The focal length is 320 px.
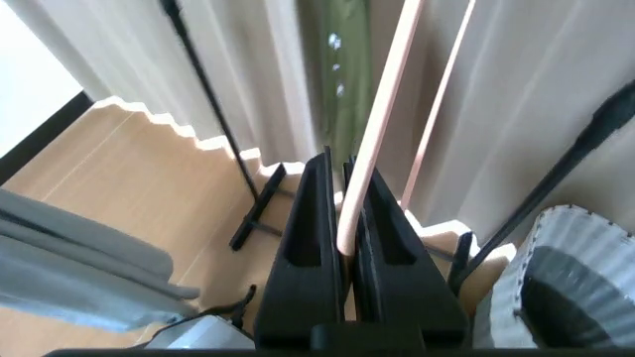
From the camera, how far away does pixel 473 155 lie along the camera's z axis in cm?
82.9

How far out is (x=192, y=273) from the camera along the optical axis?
1.13m

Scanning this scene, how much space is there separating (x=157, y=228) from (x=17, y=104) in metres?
0.91

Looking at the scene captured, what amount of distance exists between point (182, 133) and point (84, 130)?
0.56 meters

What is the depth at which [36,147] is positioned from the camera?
151.6 cm

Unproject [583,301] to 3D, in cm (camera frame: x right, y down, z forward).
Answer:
(66.4, 30.7, 79.1)

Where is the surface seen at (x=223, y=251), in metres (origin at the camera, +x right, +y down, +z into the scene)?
(-0.339, 0.262, 1.157)

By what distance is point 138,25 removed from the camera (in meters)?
0.88

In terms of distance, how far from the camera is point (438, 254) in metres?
1.04

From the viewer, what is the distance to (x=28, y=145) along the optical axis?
1.49 m

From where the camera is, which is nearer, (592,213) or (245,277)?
(592,213)

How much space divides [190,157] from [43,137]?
80.5cm

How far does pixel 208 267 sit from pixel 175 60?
0.70 metres

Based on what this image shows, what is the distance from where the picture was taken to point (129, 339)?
102.3 cm

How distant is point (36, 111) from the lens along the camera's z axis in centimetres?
148.9

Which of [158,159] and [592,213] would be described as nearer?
[592,213]

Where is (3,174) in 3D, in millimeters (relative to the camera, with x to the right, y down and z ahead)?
(-1425, -23, 1427)

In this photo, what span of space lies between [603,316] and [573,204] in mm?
279

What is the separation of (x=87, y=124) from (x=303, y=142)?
1.24 meters

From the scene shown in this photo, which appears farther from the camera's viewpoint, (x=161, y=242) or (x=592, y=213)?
(x=161, y=242)

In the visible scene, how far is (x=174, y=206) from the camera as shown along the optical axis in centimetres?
128.0
